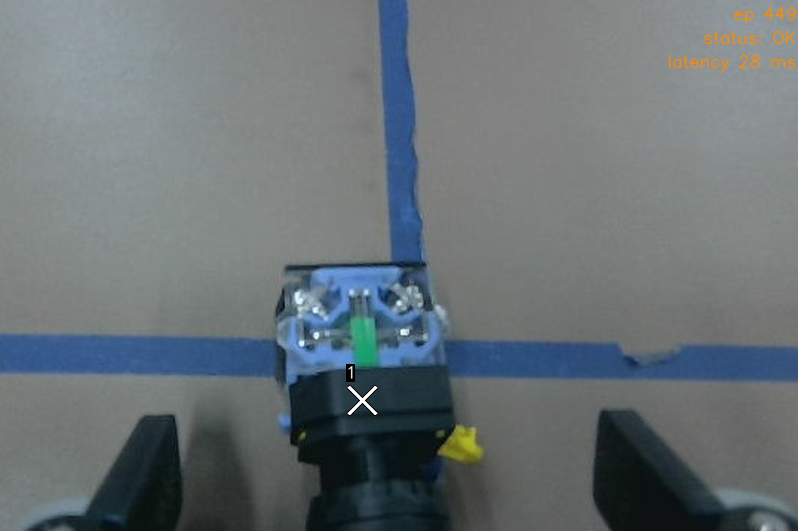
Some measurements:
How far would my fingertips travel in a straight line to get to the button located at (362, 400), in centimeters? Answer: 2.5 cm
